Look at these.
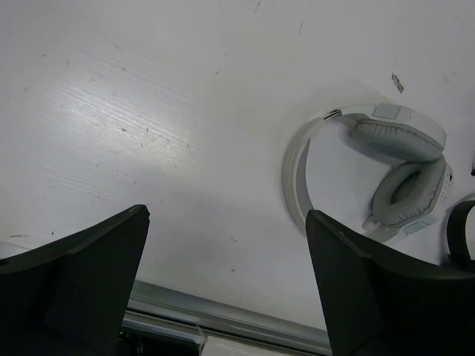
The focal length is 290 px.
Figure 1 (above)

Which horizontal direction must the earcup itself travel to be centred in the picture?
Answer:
Left.
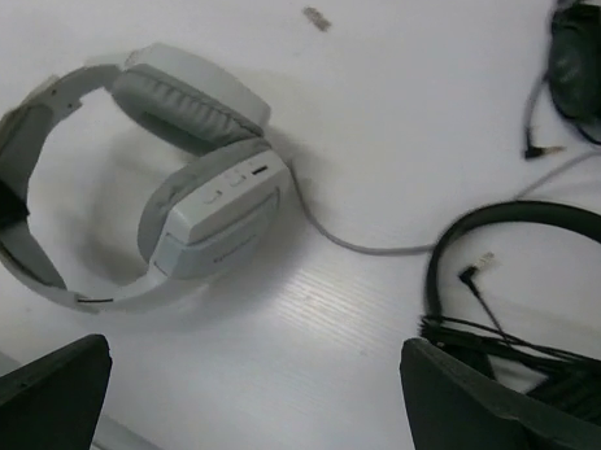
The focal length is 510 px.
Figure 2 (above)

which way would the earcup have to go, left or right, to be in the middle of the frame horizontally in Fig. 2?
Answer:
Right.
